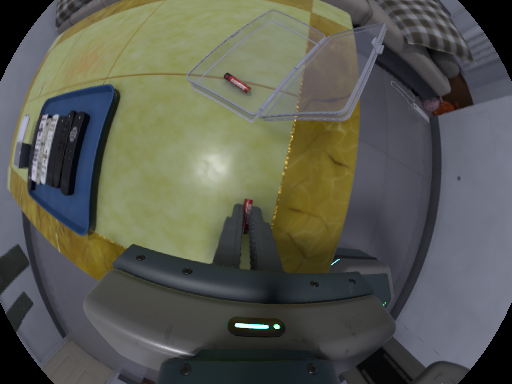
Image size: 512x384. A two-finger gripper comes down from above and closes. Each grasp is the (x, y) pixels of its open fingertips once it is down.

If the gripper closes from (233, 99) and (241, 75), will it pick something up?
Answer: Yes

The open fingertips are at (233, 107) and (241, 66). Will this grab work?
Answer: No

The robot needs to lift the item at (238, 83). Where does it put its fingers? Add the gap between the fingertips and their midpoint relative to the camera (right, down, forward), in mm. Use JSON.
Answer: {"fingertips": [[229, 92], [245, 79]], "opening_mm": 32, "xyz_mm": [-25, -148, 200]}

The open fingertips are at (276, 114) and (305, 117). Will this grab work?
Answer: No

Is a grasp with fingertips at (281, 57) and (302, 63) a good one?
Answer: No

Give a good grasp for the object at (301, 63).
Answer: [[278, 74], [304, 80]]

